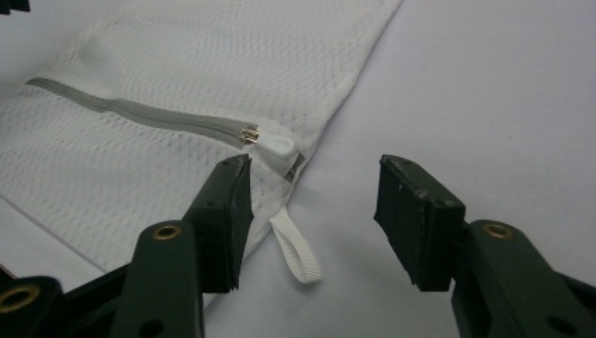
Of the point at (380,72) and the point at (17,109), nearest the camera position is the point at (380,72).
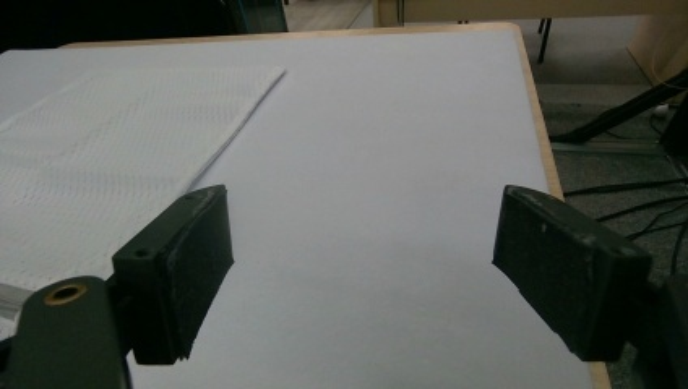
Of the point at (221,297) and the point at (563,75), nearest the camera position is the point at (221,297).
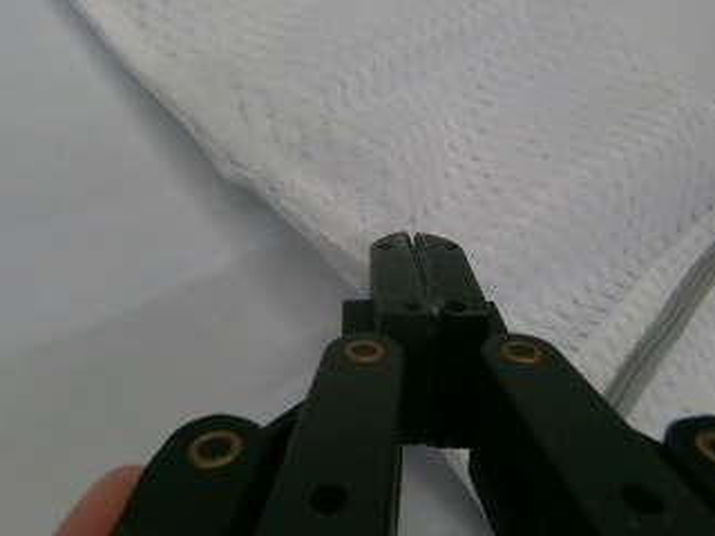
Of the point at (336,450) and the point at (204,362), nearest the camera position is the point at (336,450).
